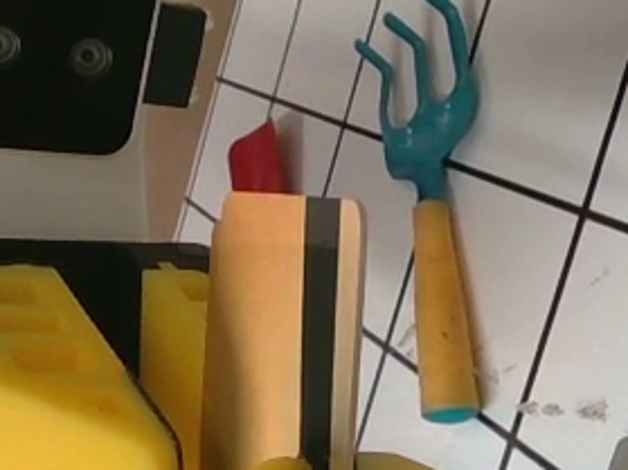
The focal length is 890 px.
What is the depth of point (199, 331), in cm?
14.7
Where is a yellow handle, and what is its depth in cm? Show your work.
Position in the image: (444, 329)
Edges: (433, 200), (451, 422)
Size in pixels = √((451 - 433)² + (422 - 200)²) = 223 px
True size ≈ 10.2 cm
Distance from the camera = focal length · true size / size in pixels = 890 · 10.2 / 223 = 40.7 cm
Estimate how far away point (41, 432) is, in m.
0.110
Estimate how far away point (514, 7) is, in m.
0.420
